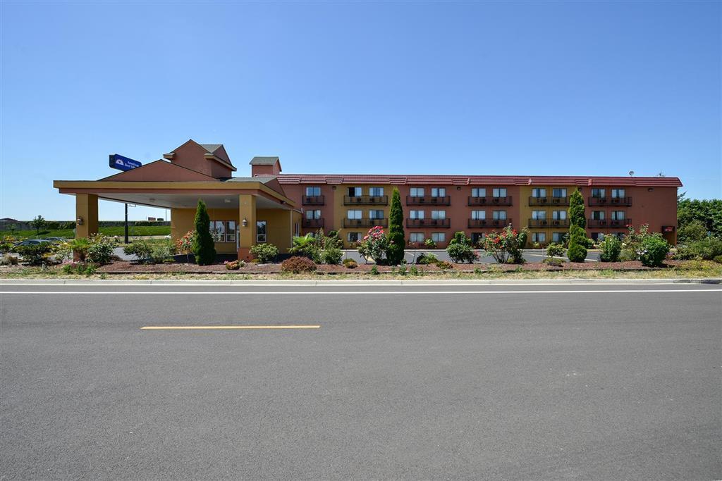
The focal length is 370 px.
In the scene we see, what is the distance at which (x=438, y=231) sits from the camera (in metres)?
42.1

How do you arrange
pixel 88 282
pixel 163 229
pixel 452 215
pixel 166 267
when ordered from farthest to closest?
1. pixel 163 229
2. pixel 452 215
3. pixel 166 267
4. pixel 88 282

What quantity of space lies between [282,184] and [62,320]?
1330 inches

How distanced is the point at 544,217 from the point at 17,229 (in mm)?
81731

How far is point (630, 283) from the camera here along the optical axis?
13.6 meters

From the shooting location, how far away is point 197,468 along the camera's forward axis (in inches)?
116

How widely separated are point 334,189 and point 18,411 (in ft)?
126

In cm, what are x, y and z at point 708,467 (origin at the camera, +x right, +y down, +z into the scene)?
(279, 182, 296)

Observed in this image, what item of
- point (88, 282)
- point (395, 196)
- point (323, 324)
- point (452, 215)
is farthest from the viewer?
point (452, 215)

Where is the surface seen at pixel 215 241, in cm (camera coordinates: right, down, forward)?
(-1086, 11, 2759)

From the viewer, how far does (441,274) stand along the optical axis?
1555 centimetres

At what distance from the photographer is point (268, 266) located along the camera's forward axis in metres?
17.5

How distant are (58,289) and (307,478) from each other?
1299 centimetres

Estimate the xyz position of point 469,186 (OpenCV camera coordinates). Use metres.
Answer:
(12.49, -6.23, 42.44)

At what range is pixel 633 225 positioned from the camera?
4319 centimetres

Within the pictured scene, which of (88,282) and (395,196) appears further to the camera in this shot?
(395,196)

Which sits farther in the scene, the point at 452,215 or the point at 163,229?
the point at 163,229

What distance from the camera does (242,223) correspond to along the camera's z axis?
19.7 meters

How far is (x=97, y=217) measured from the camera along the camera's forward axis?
69.6 feet

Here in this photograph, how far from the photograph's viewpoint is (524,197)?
140ft

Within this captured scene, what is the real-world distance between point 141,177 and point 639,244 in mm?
26172

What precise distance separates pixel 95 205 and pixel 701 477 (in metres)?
25.5
